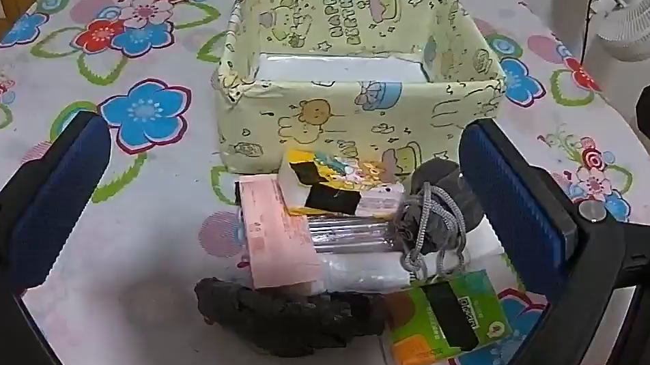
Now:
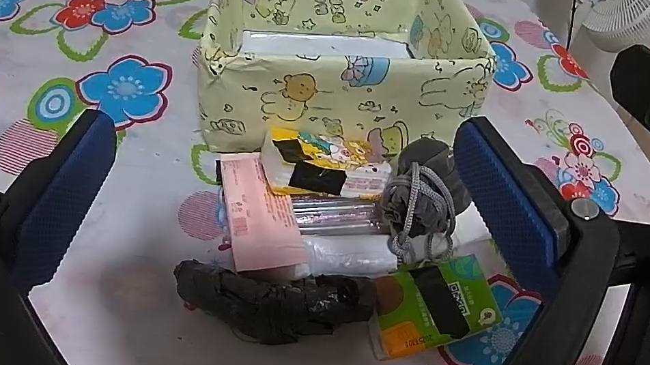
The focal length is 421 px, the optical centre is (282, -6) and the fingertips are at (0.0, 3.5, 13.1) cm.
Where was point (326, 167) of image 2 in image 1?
[340, 188]
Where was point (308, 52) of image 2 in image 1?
[323, 77]
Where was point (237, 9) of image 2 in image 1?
[254, 34]
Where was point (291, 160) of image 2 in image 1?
[307, 182]
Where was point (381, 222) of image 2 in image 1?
[394, 240]
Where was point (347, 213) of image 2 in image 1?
[361, 232]
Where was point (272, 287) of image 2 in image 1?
[287, 303]
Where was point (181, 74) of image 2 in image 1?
[200, 96]
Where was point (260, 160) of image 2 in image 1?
[277, 181]
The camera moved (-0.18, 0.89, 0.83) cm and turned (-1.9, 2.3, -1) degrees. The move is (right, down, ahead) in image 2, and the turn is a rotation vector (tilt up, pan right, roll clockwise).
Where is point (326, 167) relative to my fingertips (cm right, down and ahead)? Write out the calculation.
Same point in image 1: (340, 188)
Lens distortion: too large to triangulate
Depth by eye ≈ 23.0 cm
Right of the camera ≈ 2.6 cm
Down from the camera ≈ 10.1 cm
From the fingertips = (right, down, depth) - fingertips = (2.6, 10.1, 23.0) - (0.0, 3.5, 13.1) = (2.6, 6.6, 9.9) cm
Between the fingers? no
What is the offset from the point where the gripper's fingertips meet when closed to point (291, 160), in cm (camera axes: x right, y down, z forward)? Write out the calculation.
Same point in image 1: (307, 182)
Lens distortion: too large to triangulate
Depth by eye ≈ 22.9 cm
Right of the camera ≈ 0.5 cm
Down from the camera ≈ 9.6 cm
From the fingertips = (right, down, depth) - fingertips = (0.5, 9.6, 22.9) - (0.0, 3.5, 13.1) = (0.5, 6.1, 9.8) cm
Between the fingers? no
